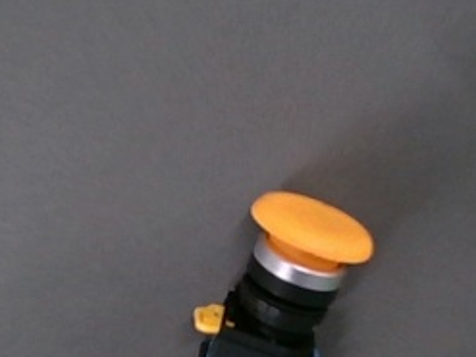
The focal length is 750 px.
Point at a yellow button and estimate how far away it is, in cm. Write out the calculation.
Location: (309, 232)
Edge pixels: (253, 208), (369, 258)
Span in the image = √((369 - 253)² + (258 - 208)²) = 126 px
Real span ≈ 3.6 cm
Distance = focal length · real span / span in the image = 750 · 3.6 / 126 = 21.4 cm
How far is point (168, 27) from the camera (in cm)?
22.6
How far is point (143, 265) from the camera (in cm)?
24.8
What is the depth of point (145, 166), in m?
0.239
